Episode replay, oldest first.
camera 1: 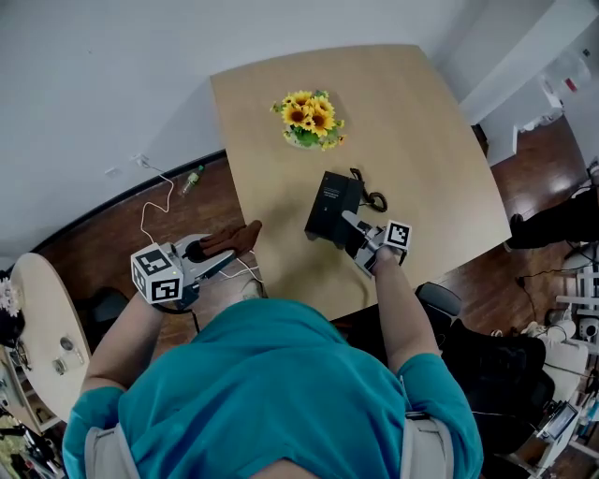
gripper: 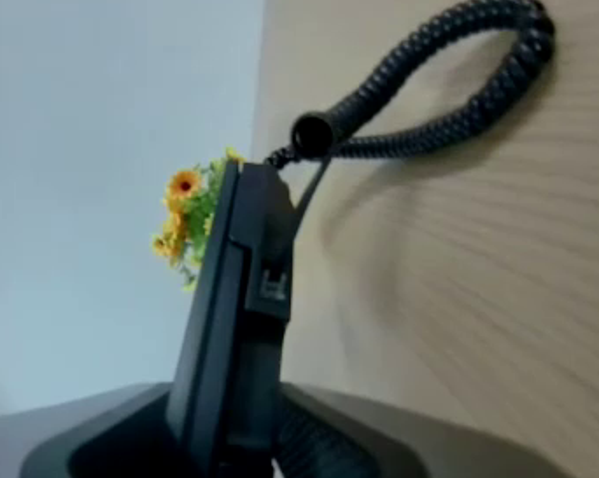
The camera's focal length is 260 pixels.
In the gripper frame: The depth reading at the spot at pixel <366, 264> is 17.9 cm.
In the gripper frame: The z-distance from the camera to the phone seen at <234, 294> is 10.1 cm.
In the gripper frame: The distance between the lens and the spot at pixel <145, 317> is 76.0 cm.
